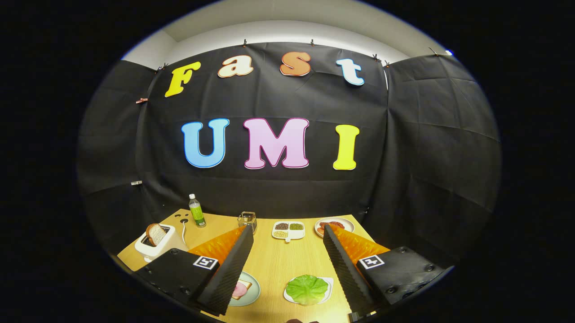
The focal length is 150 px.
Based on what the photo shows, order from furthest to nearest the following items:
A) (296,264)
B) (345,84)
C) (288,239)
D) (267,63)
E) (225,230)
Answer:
(345,84), (267,63), (225,230), (288,239), (296,264)

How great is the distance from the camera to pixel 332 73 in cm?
77.0

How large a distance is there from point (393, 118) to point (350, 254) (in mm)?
1107

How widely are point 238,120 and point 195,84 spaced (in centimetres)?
50.8

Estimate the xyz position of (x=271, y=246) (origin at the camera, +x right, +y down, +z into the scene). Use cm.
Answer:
(-8.7, 39.6, 55.0)

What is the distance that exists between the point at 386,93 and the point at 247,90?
100.6cm

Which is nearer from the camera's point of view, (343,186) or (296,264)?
(296,264)

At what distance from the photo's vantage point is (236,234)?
4.71 inches

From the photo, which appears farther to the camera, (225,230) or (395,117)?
(395,117)

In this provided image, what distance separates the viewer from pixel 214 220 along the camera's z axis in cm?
73.4

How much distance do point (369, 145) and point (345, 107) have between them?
31.6cm

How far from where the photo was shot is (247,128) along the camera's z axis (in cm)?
76.6

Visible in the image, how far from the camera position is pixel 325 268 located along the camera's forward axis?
404 millimetres

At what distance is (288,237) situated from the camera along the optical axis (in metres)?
0.603

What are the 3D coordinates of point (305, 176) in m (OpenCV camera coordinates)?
(0.079, 0.057, 0.842)

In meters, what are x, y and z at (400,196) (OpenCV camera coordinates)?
(0.712, 0.217, 0.760)

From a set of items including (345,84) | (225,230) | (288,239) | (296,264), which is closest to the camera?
(296,264)

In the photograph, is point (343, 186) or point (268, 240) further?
point (343, 186)

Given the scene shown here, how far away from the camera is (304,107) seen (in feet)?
2.565

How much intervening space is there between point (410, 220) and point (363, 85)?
1.090 meters

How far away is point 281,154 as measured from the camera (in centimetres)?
80.8

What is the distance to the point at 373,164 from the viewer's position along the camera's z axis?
0.888 m

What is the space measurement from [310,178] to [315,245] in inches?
17.01
